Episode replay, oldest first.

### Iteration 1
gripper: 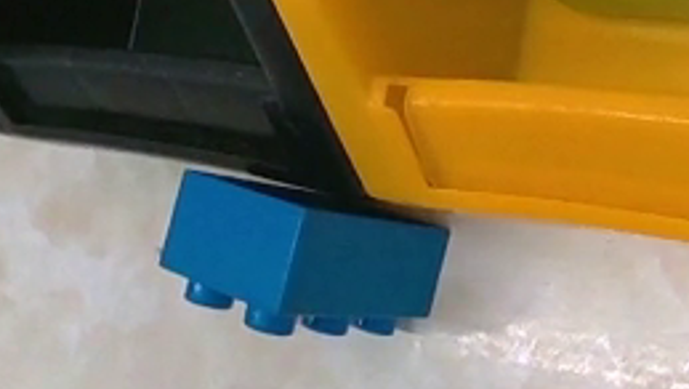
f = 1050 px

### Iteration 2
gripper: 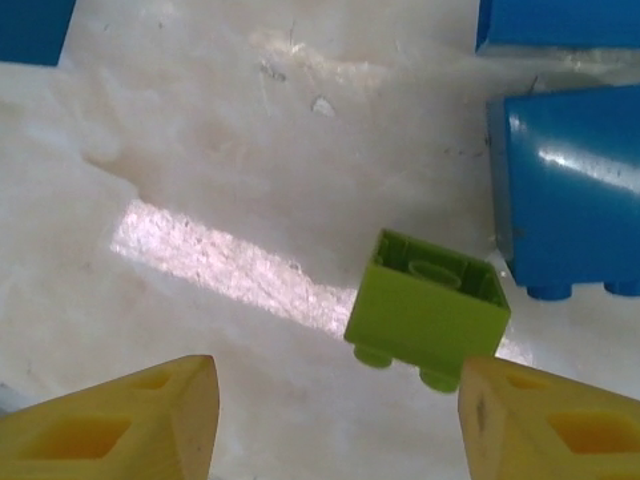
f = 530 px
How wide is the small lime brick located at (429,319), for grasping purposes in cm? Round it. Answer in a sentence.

My estimate is 3 cm.

